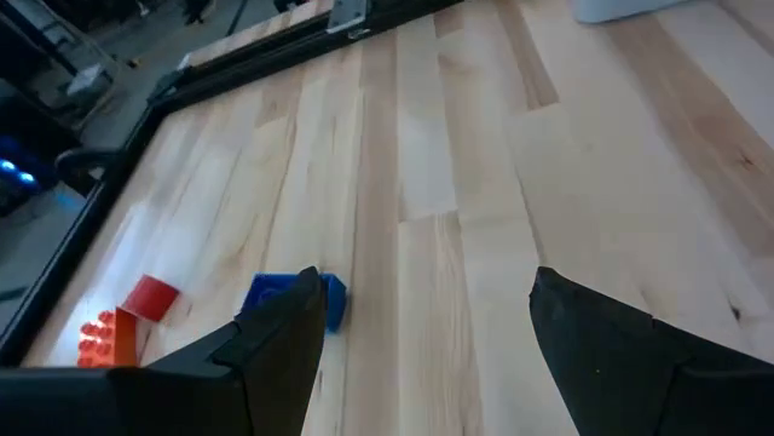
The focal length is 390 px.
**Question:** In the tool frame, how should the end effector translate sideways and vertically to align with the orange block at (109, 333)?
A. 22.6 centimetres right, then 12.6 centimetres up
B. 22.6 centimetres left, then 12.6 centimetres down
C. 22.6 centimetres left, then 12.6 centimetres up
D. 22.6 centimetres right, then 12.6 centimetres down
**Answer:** B. 22.6 centimetres left, then 12.6 centimetres down

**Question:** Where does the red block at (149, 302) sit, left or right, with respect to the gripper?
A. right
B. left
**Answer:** B. left

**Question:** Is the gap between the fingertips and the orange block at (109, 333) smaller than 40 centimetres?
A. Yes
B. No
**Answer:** A. Yes

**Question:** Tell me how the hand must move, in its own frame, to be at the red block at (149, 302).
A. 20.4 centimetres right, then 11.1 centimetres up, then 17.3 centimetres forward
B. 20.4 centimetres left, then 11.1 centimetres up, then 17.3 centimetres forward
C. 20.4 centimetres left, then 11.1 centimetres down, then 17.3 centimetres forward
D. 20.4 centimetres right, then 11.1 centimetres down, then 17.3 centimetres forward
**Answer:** C. 20.4 centimetres left, then 11.1 centimetres down, then 17.3 centimetres forward

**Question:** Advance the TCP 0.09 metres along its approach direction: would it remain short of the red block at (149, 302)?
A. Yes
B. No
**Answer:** A. Yes

